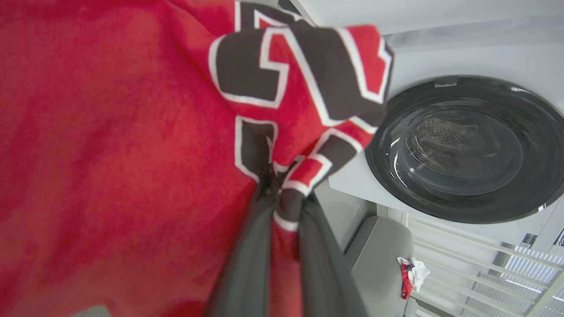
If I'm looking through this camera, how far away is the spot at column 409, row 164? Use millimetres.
It's about 668 mm away.

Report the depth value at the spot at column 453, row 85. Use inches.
Maybe 19.9 in.

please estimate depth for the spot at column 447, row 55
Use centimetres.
The spot at column 447, row 55 sits about 51.0 cm away.

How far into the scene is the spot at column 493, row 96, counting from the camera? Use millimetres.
It's 470 mm away.

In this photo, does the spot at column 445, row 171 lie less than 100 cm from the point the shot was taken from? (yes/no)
yes

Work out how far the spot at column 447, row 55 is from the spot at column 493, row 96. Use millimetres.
That's roughly 140 mm.

